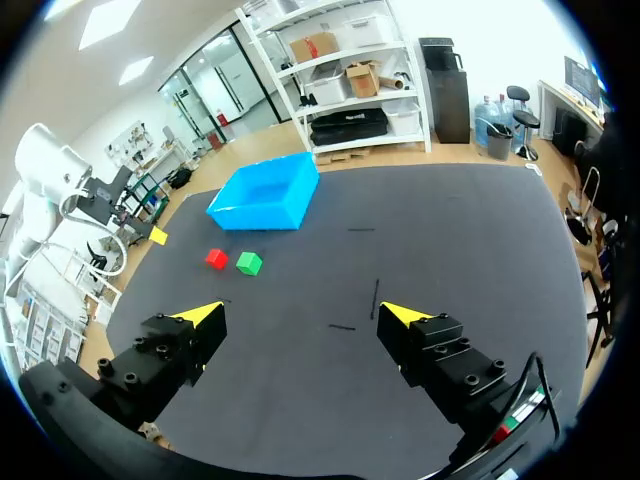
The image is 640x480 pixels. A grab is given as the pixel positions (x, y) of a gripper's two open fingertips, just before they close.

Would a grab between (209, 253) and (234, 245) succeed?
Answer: No

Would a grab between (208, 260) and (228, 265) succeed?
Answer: Yes

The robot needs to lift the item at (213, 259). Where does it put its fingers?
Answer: [[211, 273], [224, 250]]

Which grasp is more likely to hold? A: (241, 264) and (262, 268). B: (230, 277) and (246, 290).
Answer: A

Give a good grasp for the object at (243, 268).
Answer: [[238, 283], [261, 249]]

